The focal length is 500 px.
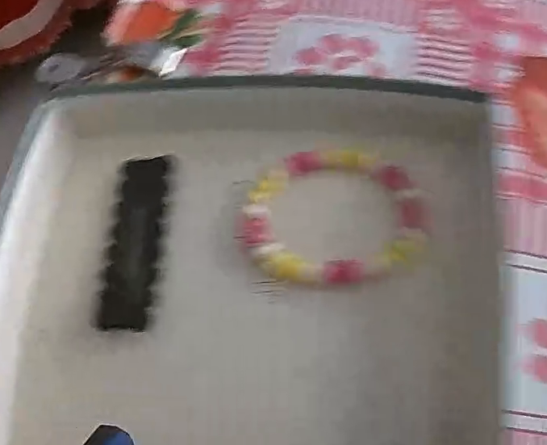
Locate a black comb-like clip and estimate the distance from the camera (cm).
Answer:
[136,243], 21.1 cm

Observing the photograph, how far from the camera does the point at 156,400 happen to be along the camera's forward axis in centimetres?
18.8

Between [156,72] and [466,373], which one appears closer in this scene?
[466,373]

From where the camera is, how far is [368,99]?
20.5cm

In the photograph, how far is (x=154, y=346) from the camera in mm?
197

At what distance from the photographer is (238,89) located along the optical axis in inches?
8.41

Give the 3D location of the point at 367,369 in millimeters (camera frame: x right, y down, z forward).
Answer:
(35, 56, 180)

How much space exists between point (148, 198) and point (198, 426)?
0.101 meters

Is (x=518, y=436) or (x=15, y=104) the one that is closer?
(x=518, y=436)

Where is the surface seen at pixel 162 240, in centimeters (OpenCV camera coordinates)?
(-4.9, 0.7, 21.6)

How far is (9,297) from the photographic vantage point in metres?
0.210

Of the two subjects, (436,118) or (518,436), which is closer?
(518,436)

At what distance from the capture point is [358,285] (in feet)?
0.637

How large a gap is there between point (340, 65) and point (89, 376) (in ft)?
0.629

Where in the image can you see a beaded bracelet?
(336, 217)

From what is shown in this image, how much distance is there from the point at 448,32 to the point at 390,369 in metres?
0.184

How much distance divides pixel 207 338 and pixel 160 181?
75mm

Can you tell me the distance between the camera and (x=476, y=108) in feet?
0.636

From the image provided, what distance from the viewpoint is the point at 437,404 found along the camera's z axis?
170 millimetres
